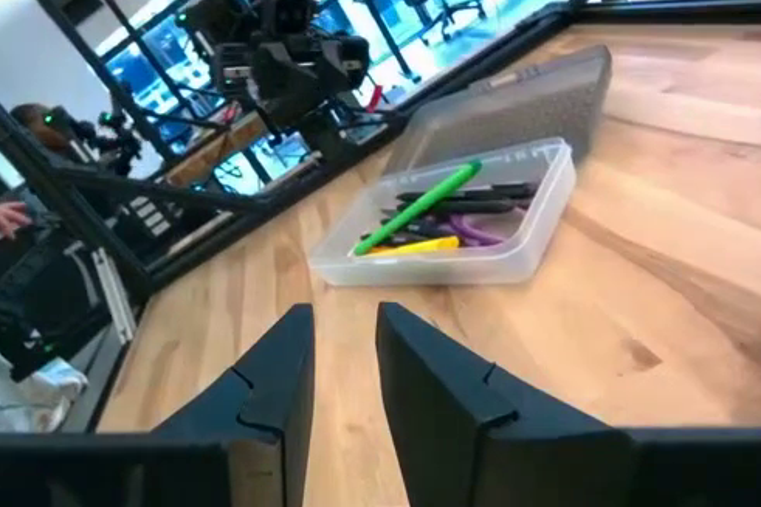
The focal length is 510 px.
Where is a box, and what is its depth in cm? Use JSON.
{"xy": [535, 162], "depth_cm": 40.6}
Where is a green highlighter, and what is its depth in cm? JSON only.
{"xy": [453, 183], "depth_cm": 44.5}
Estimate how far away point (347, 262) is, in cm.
44.4
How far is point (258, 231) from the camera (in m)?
0.756
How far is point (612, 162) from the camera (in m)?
0.386
